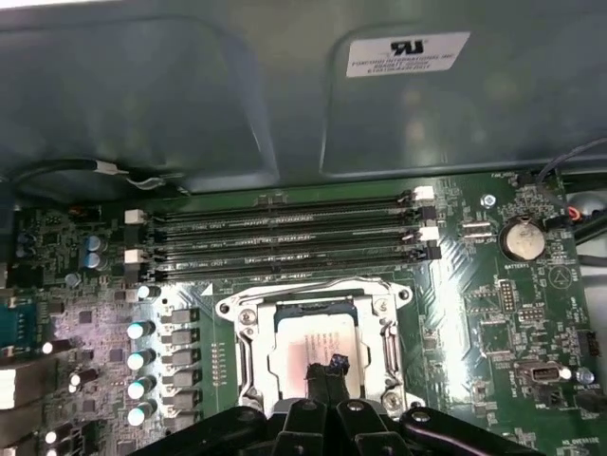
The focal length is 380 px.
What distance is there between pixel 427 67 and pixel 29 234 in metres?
0.22

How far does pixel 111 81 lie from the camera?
105mm

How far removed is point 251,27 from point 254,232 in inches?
5.03

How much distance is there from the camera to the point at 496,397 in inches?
7.53

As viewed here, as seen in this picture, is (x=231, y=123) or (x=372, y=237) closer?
(x=231, y=123)

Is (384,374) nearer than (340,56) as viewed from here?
No

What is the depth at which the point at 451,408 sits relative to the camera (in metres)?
0.19

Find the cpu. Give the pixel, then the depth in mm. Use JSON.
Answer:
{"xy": [304, 345], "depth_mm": 189}

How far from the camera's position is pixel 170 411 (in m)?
0.19

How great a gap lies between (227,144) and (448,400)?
166 millimetres

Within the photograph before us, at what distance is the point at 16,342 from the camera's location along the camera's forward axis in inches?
7.57

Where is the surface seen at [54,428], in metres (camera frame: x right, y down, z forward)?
(-0.122, 0.096, 0.183)

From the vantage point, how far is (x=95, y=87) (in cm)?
10.7

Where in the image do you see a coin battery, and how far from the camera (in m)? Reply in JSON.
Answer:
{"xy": [522, 240], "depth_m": 0.197}

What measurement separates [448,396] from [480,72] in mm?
156

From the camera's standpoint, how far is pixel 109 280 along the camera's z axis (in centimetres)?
20.4

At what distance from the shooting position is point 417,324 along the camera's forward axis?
7.78 inches

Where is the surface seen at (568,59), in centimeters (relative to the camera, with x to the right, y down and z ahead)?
(7.6, -5.0, 10.7)

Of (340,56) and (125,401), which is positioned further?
(125,401)
